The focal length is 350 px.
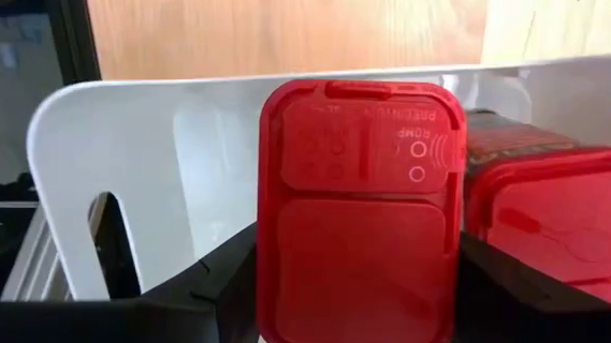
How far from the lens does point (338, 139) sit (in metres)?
0.076

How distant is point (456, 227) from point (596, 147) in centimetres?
5.7

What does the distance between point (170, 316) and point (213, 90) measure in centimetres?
14.3

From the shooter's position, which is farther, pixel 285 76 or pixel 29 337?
pixel 285 76

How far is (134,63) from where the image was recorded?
0.563ft

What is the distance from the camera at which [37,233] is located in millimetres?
154

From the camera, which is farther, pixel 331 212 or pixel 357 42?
pixel 357 42

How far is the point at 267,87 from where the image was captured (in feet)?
0.559

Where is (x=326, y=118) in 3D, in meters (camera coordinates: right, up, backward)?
(0.005, 0.012, -0.075)

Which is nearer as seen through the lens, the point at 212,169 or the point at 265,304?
the point at 265,304

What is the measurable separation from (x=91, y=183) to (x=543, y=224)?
14.2 centimetres

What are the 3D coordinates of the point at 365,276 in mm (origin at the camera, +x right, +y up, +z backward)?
(14, -24, -78)

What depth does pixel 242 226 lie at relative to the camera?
19.4cm

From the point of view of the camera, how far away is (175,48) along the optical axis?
0.168 meters

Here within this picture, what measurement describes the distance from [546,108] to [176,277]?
0.594ft

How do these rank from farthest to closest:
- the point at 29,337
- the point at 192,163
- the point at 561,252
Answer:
the point at 192,163
the point at 561,252
the point at 29,337

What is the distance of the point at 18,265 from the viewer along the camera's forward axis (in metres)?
0.147

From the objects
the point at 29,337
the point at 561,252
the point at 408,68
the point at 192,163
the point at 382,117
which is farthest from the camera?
the point at 192,163

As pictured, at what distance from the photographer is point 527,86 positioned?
16.3cm

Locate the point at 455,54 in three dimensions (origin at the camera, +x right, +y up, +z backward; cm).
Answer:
(7.1, 5.6, -16.1)

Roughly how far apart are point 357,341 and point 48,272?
0.454 ft

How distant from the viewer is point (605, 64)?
0.158 m
